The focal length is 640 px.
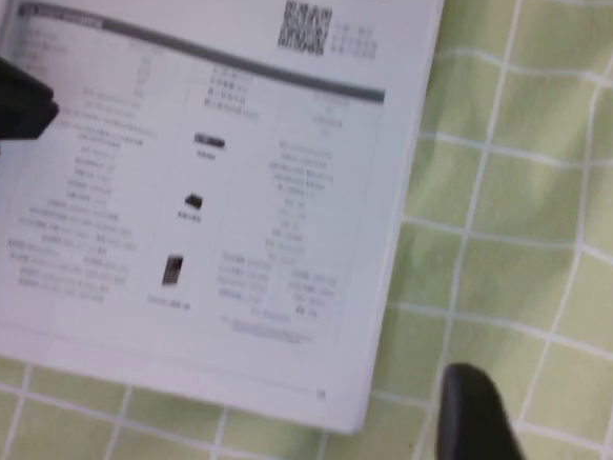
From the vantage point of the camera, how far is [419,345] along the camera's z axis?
0.268 m

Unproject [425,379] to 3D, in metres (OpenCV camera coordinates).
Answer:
(0.050, 0.063, 0.268)

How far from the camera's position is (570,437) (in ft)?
0.874

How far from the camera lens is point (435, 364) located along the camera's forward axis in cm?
26.8

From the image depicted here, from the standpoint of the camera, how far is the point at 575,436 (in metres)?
0.266

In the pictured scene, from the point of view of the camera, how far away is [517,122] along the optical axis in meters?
0.277

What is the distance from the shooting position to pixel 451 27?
0.910 feet

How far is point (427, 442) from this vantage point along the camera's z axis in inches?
10.48

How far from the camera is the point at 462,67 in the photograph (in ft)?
0.908

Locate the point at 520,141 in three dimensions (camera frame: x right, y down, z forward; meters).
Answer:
(0.092, -0.038, 0.276)

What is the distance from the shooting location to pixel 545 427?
0.873ft
